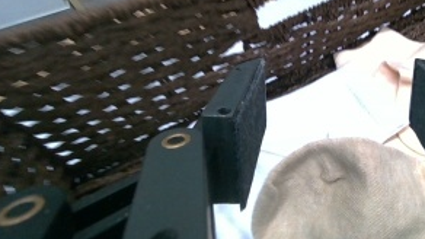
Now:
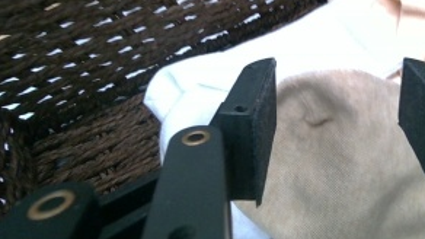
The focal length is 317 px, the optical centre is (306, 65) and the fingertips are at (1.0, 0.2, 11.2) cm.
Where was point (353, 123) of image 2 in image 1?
[362, 183]
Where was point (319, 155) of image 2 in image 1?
[333, 208]
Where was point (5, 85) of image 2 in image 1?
[67, 135]
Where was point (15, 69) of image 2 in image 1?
[77, 122]
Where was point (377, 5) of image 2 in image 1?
[379, 74]
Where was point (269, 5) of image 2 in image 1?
[286, 69]
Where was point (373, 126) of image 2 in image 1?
[378, 186]
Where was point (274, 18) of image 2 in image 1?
[289, 80]
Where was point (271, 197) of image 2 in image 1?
out of view
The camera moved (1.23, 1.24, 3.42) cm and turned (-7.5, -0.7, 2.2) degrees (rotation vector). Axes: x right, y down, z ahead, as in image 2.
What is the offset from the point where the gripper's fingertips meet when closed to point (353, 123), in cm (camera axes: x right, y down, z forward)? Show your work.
Match in image 1: (362, 183)
Lens distortion: small
Without the rotation = (362, 183) rotated by (7.5, 0.7, -2.2) degrees = (367, 136)
Parallax in x = 367 - 353 = 14 px
Pixels from centre = 367 - 306 = 61 px
Depth = (focal length × move right - pixels from centre × move ahead) / parallax = (317 × 1.23 - 61 × 3.42) / 14 = (389.91 - 208.62) / 14 = 181.29 / 14 = 12.9 cm
Right of the camera = (x - centre x) × depth / focal length = (353 - 306) × 12.9 / 317 = 1.9 cm
Down from the camera = (y - centre y) × depth / focal length = (123 - 65) × 12.9 / 317 = 2.4 cm
From the fingertips = (right, down, depth) - fingertips = (1.9, 2.4, 12.9) - (1.0, 0.2, 11.2) = (0.9, 2.2, 1.7) cm
Is that point where the fingertips would close? no
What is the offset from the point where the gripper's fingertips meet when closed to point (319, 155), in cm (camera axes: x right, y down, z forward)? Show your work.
Match in image 1: (333, 208)
Lens distortion: small
Without the rotation = (333, 208) rotated by (7.5, 0.7, -2.2) degrees = (340, 160)
Parallax in x = 340 - 319 = 21 px
Pixels from centre = 340 - 306 = 34 px
Depth = (focal length × move right - pixels from centre × move ahead) / parallax = (317 × 1.23 - 34 × 3.42) / 21 = (389.91 - 116.28) / 21 = 273.63 / 21 = 13.0 cm
Right of the camera = (x - centre x) × depth / focal length = (319 - 306) × 13.0 / 317 = 0.5 cm
Down from the camera = (y - centre y) × depth / focal length = (155 - 65) × 13.0 / 317 = 3.7 cm
From the fingertips = (right, down, depth) - fingertips = (0.5, 3.7, 13.0) - (1.0, 0.2, 11.2) = (-0.5, 3.5, 1.8) cm
Is that point where the fingertips would close? no
